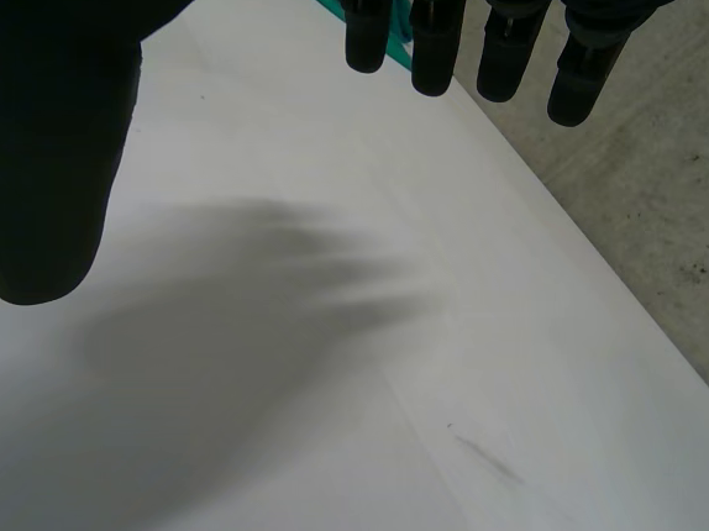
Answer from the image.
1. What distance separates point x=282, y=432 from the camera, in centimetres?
16.3 cm
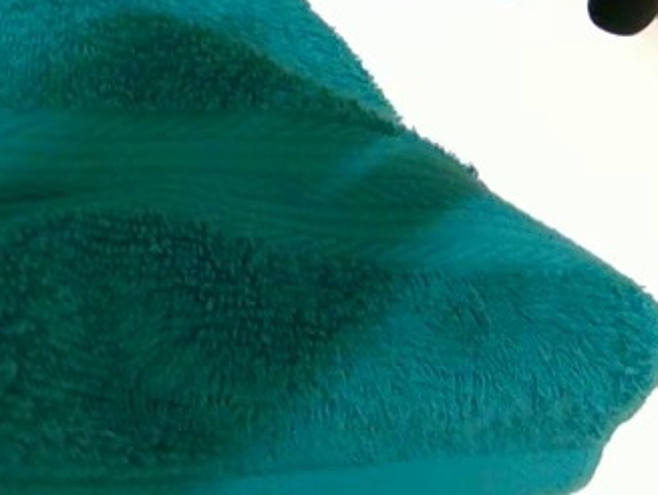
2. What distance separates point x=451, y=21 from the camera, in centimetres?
38.4 cm
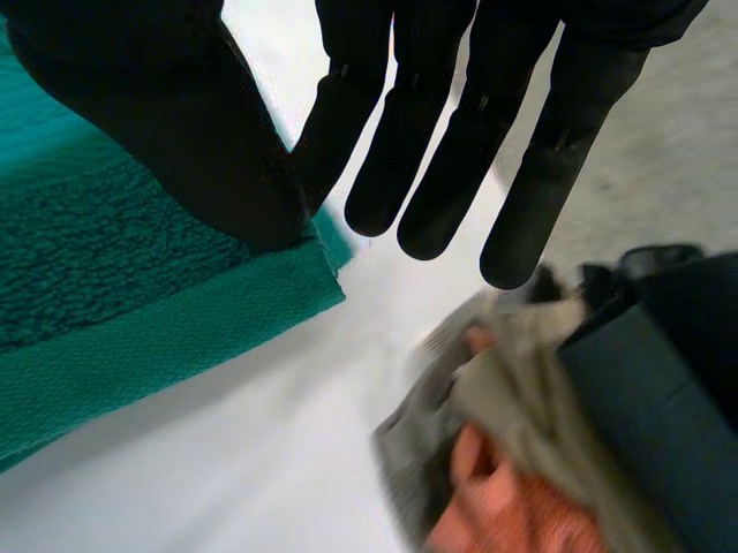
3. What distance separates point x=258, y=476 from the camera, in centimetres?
19.1 cm
